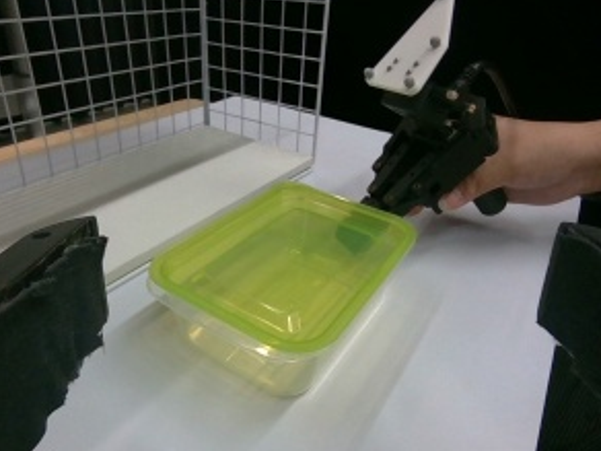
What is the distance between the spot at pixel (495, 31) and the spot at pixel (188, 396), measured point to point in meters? about 0.696 metres
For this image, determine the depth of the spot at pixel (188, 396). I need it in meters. about 0.229 metres
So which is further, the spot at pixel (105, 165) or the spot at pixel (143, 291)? the spot at pixel (105, 165)
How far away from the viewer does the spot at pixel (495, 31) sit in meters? about 0.689 metres
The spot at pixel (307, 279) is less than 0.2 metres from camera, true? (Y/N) N
